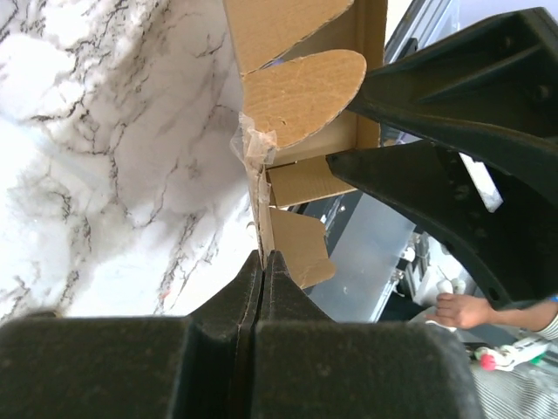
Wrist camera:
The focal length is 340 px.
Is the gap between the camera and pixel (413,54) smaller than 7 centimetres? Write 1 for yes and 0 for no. 0
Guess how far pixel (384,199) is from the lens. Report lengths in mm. 193
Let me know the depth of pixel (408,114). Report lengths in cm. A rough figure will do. 14
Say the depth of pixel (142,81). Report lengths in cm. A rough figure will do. 21
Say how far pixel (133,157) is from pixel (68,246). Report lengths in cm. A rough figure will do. 7
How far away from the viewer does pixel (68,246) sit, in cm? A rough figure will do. 21
